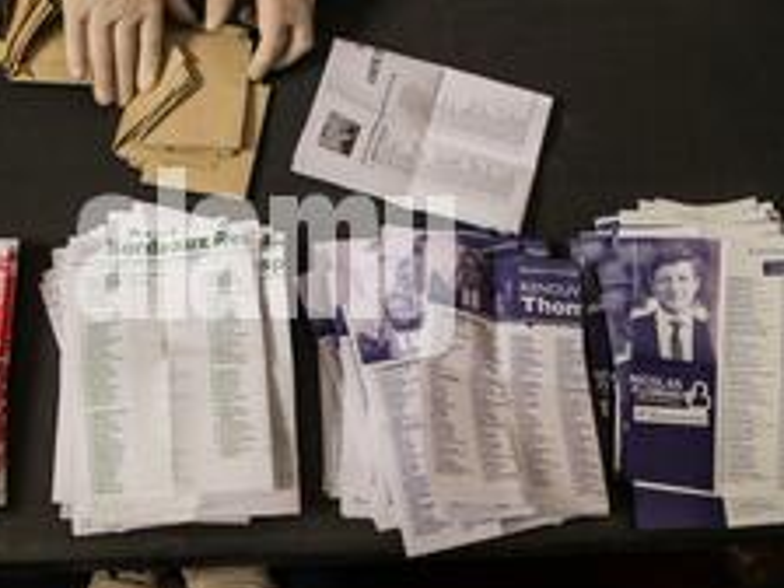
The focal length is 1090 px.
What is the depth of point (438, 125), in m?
1.104
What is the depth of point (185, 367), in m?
0.996
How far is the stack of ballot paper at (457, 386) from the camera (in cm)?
100.6
